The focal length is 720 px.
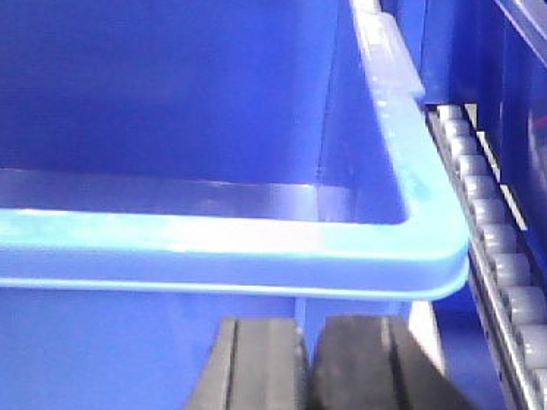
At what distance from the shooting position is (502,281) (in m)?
0.48

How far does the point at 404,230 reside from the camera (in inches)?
8.01

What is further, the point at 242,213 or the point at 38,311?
the point at 242,213

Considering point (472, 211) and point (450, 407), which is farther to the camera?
point (472, 211)

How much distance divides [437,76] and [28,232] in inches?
21.91

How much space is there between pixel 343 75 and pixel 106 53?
191mm

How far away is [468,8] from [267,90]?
240 mm

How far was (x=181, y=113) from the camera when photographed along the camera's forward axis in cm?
53.0

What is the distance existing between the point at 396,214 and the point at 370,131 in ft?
0.25

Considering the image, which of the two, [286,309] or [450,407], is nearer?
[450,407]

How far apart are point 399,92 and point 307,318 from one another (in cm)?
12.2

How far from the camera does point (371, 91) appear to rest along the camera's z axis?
29.6cm

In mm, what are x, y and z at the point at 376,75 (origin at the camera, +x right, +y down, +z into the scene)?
(45, -57, 310)

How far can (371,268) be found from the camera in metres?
0.20

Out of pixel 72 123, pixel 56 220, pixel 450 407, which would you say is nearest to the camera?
pixel 450 407

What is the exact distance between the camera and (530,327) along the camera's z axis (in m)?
0.43

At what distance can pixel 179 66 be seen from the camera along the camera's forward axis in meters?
0.51

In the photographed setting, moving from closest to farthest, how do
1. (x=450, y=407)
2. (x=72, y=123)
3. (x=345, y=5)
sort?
(x=450, y=407), (x=345, y=5), (x=72, y=123)

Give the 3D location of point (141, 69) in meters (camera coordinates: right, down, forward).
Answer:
(-0.094, -0.098, 0.515)

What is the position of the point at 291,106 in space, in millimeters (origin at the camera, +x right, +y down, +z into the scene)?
(13, -73, 525)

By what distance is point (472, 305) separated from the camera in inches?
19.13

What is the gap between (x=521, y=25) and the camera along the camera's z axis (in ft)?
1.41

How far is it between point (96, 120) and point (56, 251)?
13.93 inches
